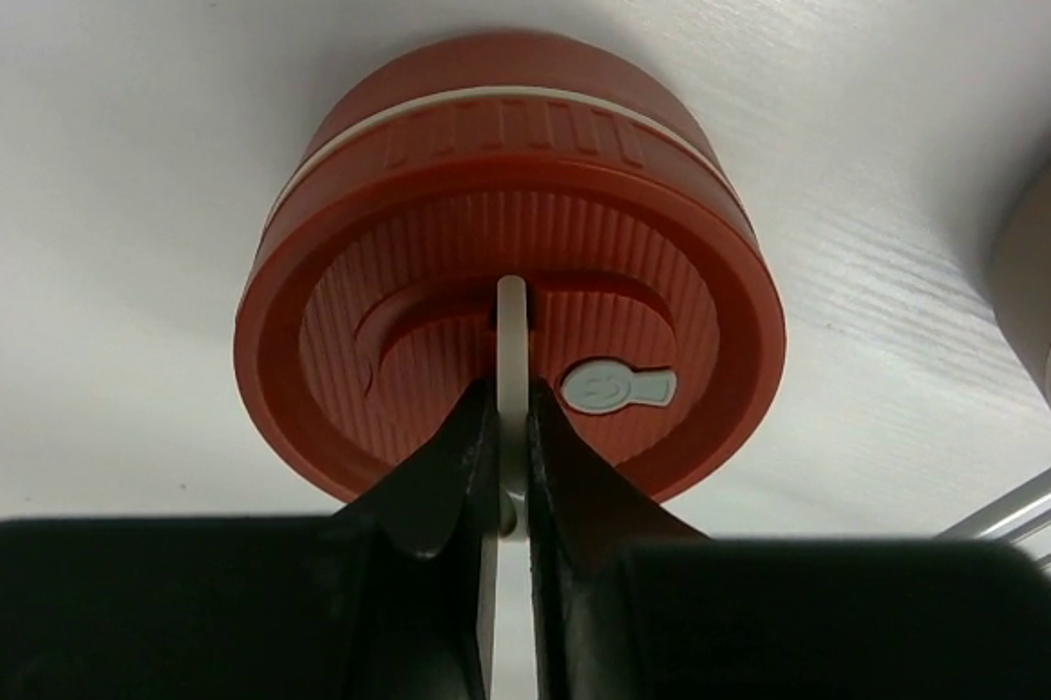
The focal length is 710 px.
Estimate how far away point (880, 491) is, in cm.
28.3
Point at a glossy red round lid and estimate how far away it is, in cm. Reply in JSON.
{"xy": [525, 154], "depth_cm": 11.6}
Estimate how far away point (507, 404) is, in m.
0.123
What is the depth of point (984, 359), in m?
0.230
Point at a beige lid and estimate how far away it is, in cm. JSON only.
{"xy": [1032, 263], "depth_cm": 17.8}
